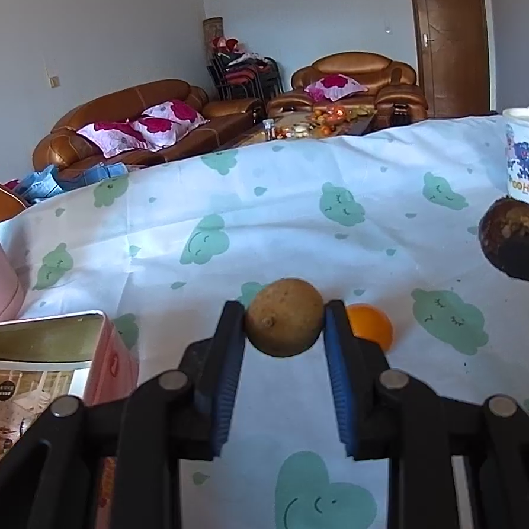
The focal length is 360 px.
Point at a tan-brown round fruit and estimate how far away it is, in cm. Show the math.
Location: (284, 318)
Edges: (282, 358), (286, 277)
Apparent size = sqrt((286 - 282)^2 + (358 - 277)^2) = 81 px
Physical size: about 2.6 cm
Distance from the camera = focal length * physical size / apparent size = 360 * 2.6 / 81 = 11.6 cm
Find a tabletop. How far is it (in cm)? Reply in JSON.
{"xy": [353, 194], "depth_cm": 39.1}
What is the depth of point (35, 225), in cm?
35.1
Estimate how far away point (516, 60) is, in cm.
283.5
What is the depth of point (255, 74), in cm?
375.3
